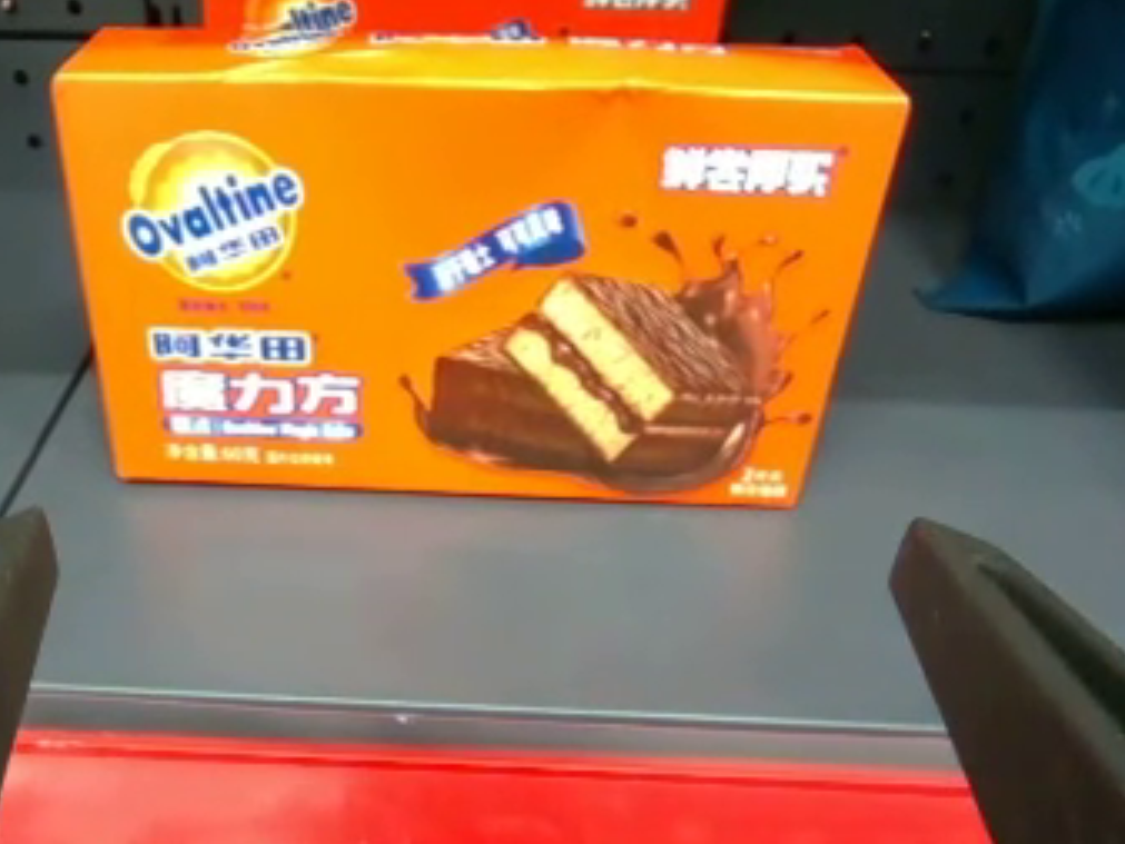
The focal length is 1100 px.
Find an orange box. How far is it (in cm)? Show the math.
Position in the image: (472, 261)
Edge pixels: (78, 248), (858, 280)
Span in the image = sqrt((858 - 78)^2 + (280 - 248)^2) = 781 px
Physical span ≈ 16.6 cm
Depth = focal length * physical span / span in the image = 1100 * 16.6 / 781 = 23.4 cm
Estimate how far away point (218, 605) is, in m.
0.239
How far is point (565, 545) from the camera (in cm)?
25.6
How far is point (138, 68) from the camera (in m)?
0.211
